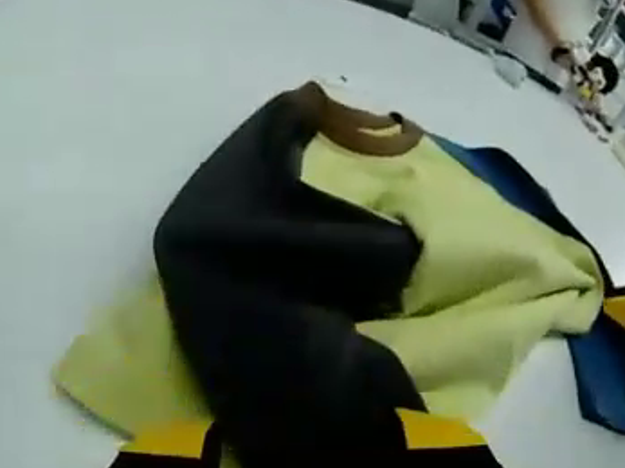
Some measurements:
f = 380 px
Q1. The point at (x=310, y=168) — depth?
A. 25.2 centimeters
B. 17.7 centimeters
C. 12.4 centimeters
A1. A. 25.2 centimeters

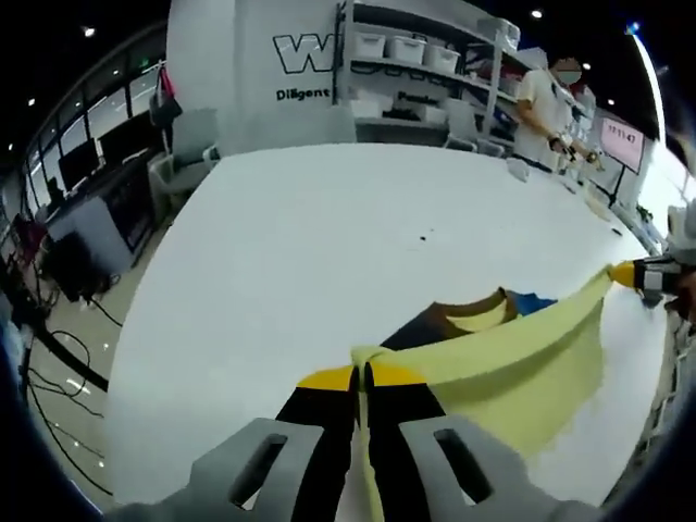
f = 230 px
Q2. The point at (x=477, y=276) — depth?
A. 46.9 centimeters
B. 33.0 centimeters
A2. B. 33.0 centimeters

